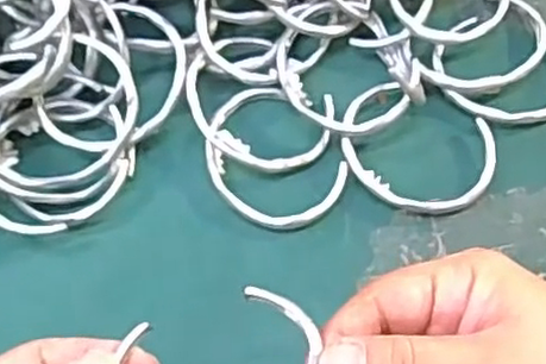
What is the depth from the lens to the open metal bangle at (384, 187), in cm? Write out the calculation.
Edge pixels: (349, 170), (496, 145)
Actual size parallel to the image plane ~ 6.5 cm
Apparent size = sqrt((496 - 349)**2 + (170 - 145)**2) = 149 px
Focal length ~ 780 px
Distance from the camera = focal length * actual size / apparent size = 780 * 6.5 / 149 = 34.0 cm
